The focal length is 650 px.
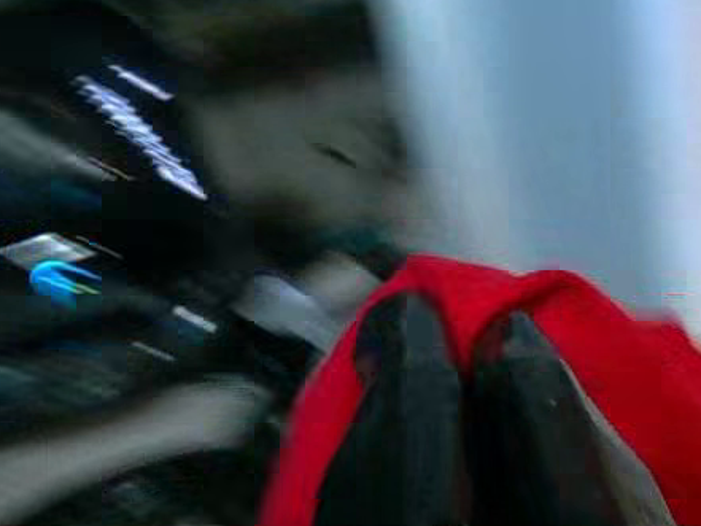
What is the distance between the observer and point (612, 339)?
0.097 m

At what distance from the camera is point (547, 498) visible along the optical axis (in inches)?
2.29

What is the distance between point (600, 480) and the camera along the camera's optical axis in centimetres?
5.9

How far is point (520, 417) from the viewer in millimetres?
66

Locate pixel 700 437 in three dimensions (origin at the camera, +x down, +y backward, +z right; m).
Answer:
(0.025, -0.087, 0.050)

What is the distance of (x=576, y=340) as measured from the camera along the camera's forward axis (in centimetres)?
9.8

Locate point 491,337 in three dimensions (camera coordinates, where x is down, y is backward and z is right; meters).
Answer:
(0.010, -0.083, 0.019)

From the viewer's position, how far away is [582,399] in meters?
0.069

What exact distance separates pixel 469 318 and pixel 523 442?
0.029m

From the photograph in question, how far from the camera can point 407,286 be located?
10.1 centimetres

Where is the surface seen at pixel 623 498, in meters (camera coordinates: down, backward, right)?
(0.022, -0.058, 0.026)

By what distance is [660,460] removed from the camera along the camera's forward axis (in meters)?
0.086

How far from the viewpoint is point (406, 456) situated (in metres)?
0.061
